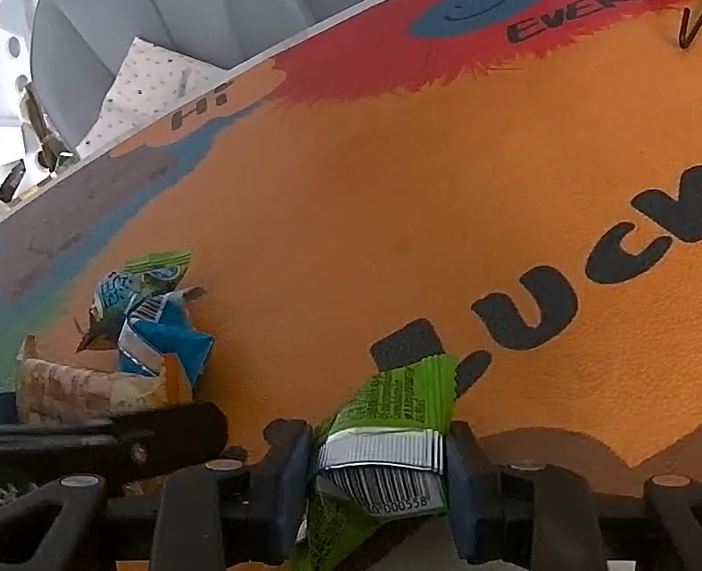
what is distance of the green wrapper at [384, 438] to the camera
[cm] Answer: About 12.8 cm
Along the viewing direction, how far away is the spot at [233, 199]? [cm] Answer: About 34.6 cm
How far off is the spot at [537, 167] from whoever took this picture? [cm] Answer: About 24.9 cm
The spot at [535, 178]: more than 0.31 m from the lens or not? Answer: Nope
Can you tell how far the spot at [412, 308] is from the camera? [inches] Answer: About 8.8 in
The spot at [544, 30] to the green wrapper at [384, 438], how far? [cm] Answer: About 28.7 cm
